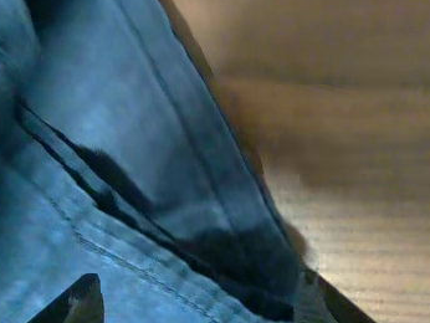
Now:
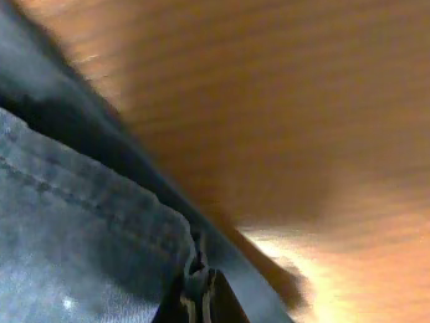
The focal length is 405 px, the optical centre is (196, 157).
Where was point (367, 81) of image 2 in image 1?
out of view
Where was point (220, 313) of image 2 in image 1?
on the gripper
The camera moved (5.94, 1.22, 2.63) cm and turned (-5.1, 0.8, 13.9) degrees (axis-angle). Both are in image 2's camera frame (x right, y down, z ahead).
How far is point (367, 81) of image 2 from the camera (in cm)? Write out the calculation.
Same point in image 1: out of view, so can't triangulate
Estimated depth ≈ 9.5 cm
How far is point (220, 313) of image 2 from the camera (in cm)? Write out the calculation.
Same point in image 1: it moves with the camera, so can't triangulate
Estimated depth ≈ 7.4 cm
